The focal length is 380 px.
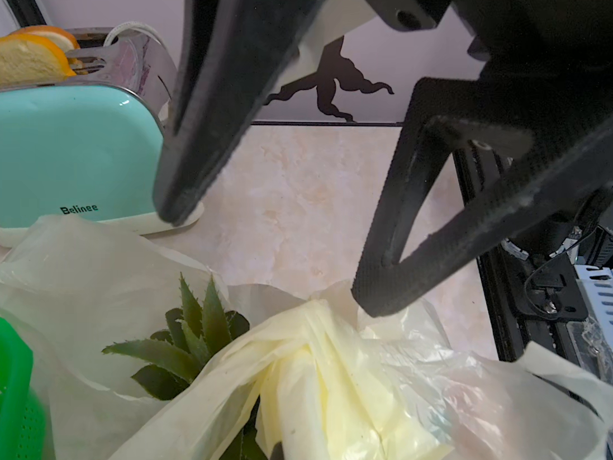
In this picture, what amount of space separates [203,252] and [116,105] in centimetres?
18.6

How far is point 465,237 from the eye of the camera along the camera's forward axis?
0.318ft

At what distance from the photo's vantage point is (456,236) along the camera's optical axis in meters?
0.099

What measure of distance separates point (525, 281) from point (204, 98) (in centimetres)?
43.8

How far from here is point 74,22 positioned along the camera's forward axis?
0.664m

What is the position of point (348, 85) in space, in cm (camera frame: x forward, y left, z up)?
(69.3, -7.4, 24.1)

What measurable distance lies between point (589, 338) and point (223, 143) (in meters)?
0.438

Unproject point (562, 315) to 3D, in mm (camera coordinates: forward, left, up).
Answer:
(389, -261, -83)

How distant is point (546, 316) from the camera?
1.283 feet

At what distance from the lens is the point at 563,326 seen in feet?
1.277

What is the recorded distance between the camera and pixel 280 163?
0.598m

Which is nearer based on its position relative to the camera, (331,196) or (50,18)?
(331,196)

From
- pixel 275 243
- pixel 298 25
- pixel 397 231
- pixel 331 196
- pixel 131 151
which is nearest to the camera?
pixel 298 25

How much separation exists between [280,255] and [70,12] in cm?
56.5

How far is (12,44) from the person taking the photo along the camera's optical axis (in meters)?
0.386

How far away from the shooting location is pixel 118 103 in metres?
0.389

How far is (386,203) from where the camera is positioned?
0.123 meters

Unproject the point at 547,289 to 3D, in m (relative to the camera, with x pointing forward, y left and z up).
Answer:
(0.409, -0.258, -0.061)

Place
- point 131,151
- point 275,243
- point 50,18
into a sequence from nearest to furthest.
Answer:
point 131,151, point 275,243, point 50,18

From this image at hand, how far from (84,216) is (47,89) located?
145mm

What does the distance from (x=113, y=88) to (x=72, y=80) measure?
41mm

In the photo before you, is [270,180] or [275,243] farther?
[270,180]

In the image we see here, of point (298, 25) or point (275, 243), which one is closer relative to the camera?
point (298, 25)
